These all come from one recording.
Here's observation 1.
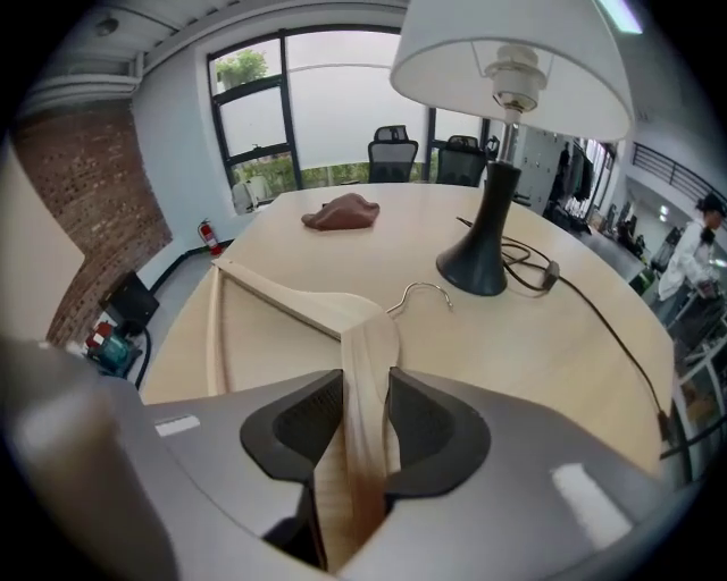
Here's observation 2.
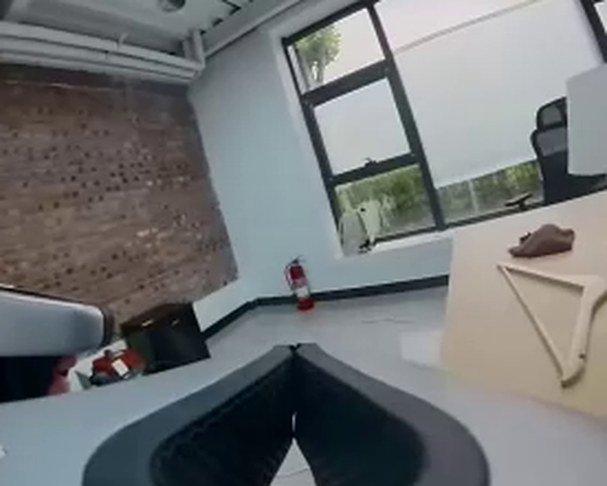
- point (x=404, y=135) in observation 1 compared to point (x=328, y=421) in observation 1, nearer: point (x=328, y=421) in observation 1
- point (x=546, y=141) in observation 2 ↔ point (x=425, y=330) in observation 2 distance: 1.450 m
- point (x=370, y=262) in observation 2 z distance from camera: 2.870 m
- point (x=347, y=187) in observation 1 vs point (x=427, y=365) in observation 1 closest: point (x=427, y=365) in observation 1
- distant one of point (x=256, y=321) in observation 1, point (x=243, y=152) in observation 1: point (x=243, y=152) in observation 1
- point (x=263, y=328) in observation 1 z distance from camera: 0.142 m
